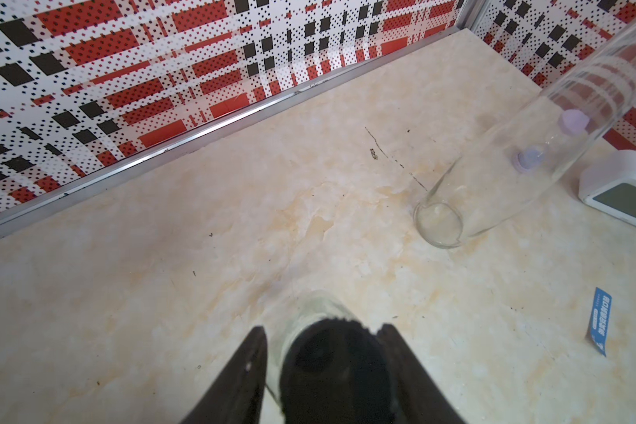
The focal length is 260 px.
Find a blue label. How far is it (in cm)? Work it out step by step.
Pixel: (603, 300)
Edges: (597, 346), (603, 291)
Size in pixels = sqrt((603 - 597)^2 + (346 - 291)^2) = 55 px
Physical size: about 7.0 cm
Depth = focal length * physical size / size in pixels = 260 * 7.0 / 55 = 33.1 cm
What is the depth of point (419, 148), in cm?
43.0
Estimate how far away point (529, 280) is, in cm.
34.7
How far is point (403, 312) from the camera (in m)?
0.320
